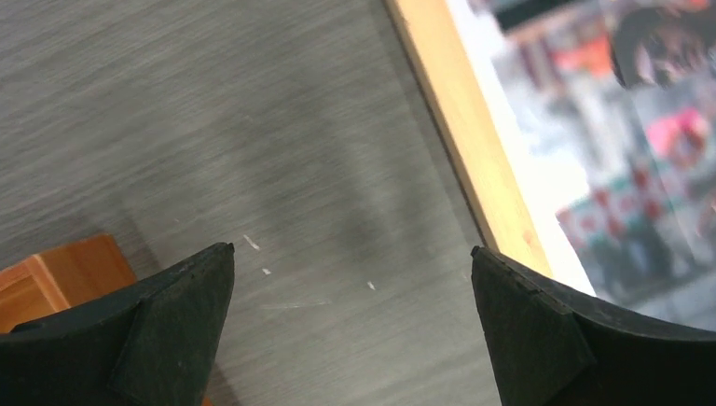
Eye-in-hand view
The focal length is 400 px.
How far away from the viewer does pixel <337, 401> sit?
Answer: about 0.220 m
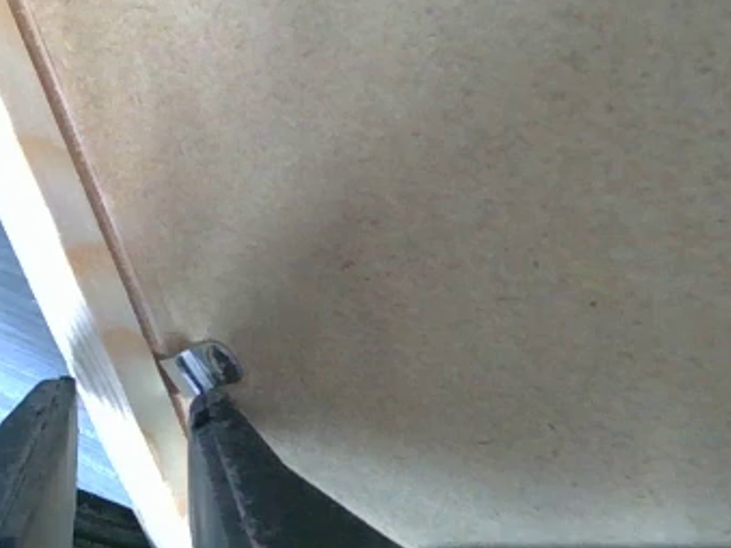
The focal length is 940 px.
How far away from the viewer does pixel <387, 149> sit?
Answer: about 0.102 m
